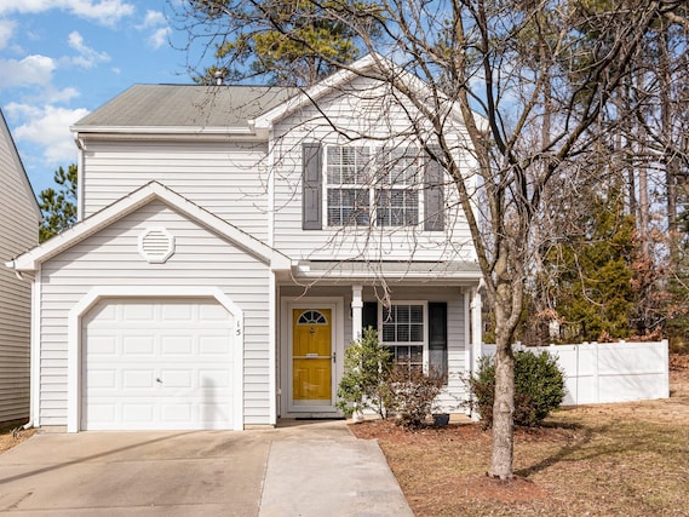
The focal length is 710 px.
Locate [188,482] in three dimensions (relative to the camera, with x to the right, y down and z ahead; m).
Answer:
(-1.81, 2.59, 8.20)

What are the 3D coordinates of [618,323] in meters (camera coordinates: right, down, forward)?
(7.70, 1.84, 20.17)

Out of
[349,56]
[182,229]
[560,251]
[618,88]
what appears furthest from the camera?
[349,56]

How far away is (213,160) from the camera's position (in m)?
13.7

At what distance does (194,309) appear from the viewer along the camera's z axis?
1172 cm

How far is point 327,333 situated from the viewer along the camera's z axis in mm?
13660

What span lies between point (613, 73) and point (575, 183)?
5.55 feet

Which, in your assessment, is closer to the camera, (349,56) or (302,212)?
(302,212)

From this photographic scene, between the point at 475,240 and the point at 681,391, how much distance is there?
12.7m

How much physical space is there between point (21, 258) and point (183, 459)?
442cm

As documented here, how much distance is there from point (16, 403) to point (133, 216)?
23.3 ft

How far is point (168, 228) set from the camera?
11.5 m

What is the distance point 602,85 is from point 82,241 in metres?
8.12

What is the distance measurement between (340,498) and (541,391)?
5.08 meters

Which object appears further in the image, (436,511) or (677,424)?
(677,424)

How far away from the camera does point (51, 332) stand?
11301 mm

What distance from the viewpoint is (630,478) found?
27.2 ft

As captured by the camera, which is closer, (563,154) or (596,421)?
(563,154)

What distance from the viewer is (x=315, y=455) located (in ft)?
31.1

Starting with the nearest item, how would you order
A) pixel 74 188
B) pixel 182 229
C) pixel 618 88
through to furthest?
pixel 618 88 → pixel 182 229 → pixel 74 188

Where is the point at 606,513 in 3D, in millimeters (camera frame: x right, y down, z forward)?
(2538, 2480, 6957)

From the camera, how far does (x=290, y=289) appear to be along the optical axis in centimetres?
1347

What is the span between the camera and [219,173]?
1372cm
